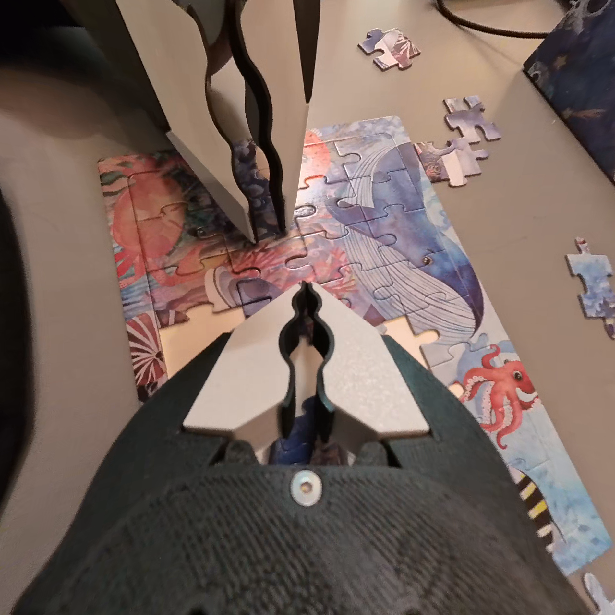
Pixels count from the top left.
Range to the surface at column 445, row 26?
The depth is 0.247 meters.

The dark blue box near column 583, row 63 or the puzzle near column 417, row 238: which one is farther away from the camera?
Looks like the dark blue box.

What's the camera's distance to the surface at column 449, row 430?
0.064 meters or so.

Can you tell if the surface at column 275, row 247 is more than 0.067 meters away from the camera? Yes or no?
Yes

